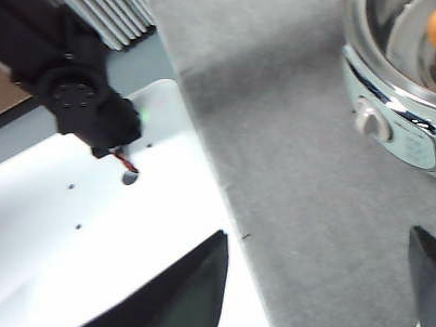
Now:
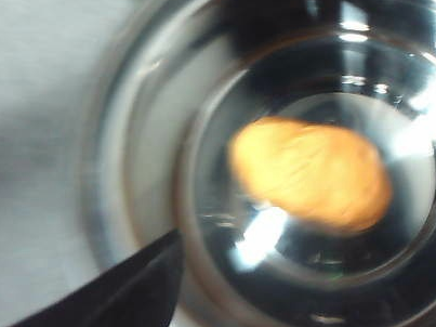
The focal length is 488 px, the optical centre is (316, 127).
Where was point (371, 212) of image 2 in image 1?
out of view
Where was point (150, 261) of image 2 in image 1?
on the gripper
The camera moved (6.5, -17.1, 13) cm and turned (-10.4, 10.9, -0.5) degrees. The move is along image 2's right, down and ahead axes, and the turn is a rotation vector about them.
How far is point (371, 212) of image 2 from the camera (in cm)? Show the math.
In image 1: out of view, so can't triangulate
Estimated depth ≈ 24.6 cm
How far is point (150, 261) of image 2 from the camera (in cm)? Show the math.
In image 1: it moves with the camera, so can't triangulate
Estimated depth ≈ 10.5 cm
